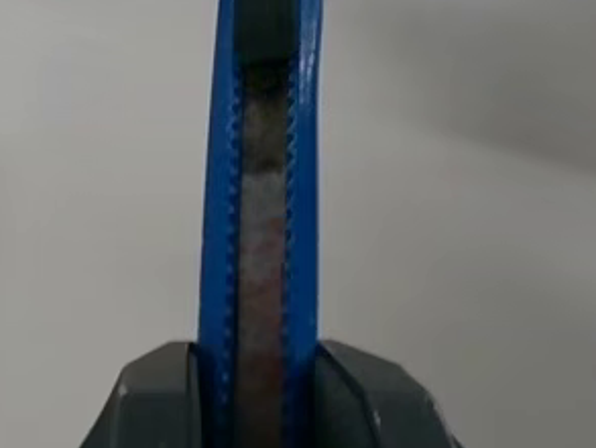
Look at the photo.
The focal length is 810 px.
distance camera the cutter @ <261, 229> 9.9 centimetres.
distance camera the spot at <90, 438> 7.1 centimetres.
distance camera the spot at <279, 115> 10.8 centimetres.
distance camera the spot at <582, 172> 19.5 centimetres.
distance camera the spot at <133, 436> 6.9 centimetres.
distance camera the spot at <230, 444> 8.3 centimetres.
